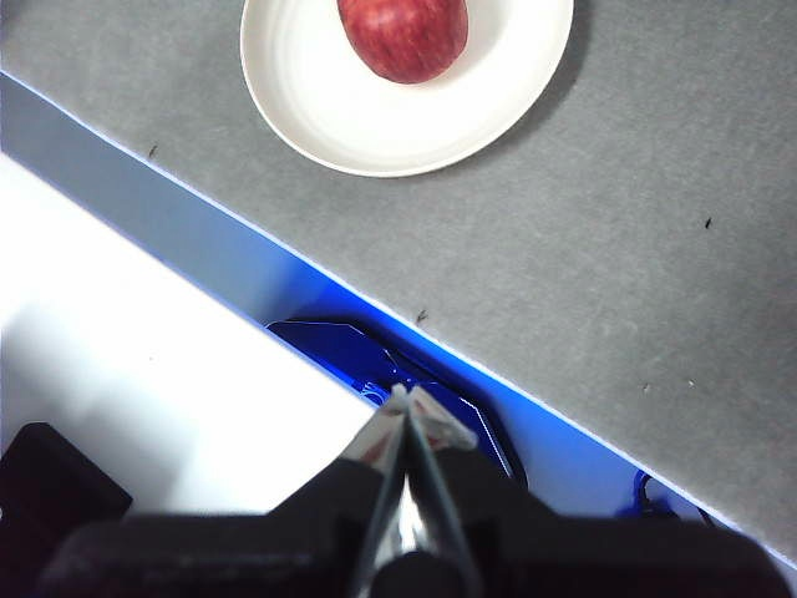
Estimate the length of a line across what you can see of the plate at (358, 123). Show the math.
Real size ≈ 18.5 cm
Opposite edges: (248, 88), (543, 88)
Size in pixels = 543 - 248 = 295 px
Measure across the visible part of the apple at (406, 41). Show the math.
Real size ≈ 6.6 cm
Opposite edges: (350, 41), (466, 41)
Size in pixels = 466 - 350 = 116 px
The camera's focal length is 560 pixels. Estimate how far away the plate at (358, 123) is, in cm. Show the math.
Depth = focal length · real size / size in pixels = 560 · 18.5 / 295 = 35.1 cm
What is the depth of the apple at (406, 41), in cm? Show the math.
Depth = focal length · real size / size in pixels = 560 · 6.6 / 116 = 31.9 cm
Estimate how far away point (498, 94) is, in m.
0.34
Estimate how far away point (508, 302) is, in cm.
32.4
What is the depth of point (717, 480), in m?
0.29
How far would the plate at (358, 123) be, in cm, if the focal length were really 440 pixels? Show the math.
Depth = focal length · real size / size in pixels = 440 · 18.5 / 295 = 27.6 cm
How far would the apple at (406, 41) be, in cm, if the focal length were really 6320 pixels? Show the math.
Depth = focal length · real size / size in pixels = 6320 · 6.6 / 116 = 359.6 cm
